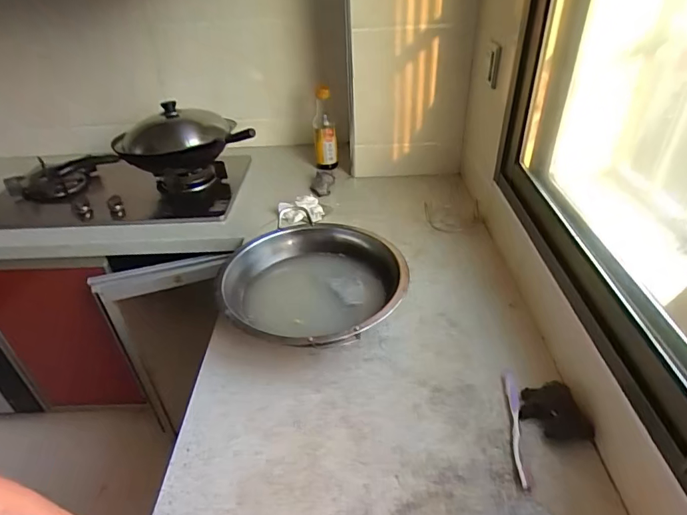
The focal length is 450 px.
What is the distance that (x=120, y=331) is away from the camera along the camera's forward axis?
3.649 feet

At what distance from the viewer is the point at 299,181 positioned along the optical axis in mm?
1326

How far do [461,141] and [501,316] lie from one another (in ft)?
2.273

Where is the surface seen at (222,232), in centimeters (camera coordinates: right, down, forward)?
(-29.9, -6.1, 110.9)

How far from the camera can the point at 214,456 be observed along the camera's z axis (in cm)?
63.0

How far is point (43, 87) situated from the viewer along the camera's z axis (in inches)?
49.13

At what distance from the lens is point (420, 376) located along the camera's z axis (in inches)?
28.56

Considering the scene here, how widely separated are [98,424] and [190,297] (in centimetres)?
65.1

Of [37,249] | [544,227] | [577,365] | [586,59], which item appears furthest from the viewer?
[37,249]

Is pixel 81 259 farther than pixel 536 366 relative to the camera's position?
Yes

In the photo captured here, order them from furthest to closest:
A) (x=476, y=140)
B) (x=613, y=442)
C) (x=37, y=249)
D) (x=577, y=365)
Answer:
(x=476, y=140) > (x=37, y=249) > (x=577, y=365) > (x=613, y=442)

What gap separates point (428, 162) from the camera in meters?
1.334

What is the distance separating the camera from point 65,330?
4.246ft

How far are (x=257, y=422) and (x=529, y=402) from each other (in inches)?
16.00

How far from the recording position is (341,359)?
0.767 meters

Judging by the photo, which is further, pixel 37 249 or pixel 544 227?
pixel 37 249

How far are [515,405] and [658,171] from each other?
0.567 metres

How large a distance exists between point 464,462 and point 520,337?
263 mm

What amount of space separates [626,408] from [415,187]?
31.49 inches

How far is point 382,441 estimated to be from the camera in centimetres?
63.8

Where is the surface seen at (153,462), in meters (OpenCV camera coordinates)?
(-0.603, 0.652, 1.430)

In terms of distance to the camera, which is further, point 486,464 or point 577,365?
point 577,365

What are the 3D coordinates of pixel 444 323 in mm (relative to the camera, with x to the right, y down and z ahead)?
(188, 124, 841)
